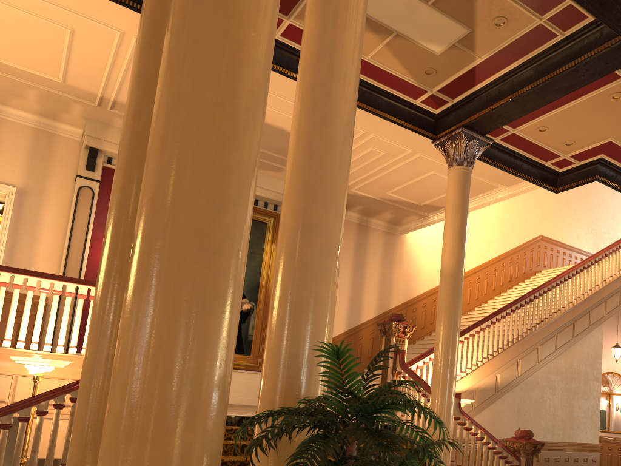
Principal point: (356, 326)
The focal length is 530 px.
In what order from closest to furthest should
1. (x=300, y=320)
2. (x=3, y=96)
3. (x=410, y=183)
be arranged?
(x=300, y=320) < (x=3, y=96) < (x=410, y=183)

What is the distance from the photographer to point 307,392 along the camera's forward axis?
2.62 metres

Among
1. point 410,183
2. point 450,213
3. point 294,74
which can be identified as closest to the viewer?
point 294,74

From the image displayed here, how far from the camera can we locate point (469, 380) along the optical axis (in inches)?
371

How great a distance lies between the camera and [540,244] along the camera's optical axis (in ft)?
54.7

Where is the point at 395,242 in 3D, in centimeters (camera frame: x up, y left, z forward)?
(218, -108, 1357)

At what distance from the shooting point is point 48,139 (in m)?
9.46

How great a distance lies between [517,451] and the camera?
8.22 meters

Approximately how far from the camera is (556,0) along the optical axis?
18.2ft

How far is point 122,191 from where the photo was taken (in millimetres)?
2271

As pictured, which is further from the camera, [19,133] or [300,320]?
[19,133]

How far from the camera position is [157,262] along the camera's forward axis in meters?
1.51

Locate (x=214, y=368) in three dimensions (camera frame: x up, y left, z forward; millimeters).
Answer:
(-120, 402, 1548)

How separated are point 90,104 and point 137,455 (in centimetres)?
922

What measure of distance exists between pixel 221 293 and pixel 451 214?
6.63 meters

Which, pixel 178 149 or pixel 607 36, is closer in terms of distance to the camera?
pixel 178 149

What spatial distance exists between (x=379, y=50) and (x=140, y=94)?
16.7 ft

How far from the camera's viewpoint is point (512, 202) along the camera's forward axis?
52.8ft

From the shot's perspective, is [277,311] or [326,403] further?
[277,311]

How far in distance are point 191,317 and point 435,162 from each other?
906 centimetres

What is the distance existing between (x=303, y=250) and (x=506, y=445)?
6.73 metres

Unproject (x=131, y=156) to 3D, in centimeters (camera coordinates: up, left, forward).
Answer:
(74, 97, 229)

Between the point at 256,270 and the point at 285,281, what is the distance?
8.73 m
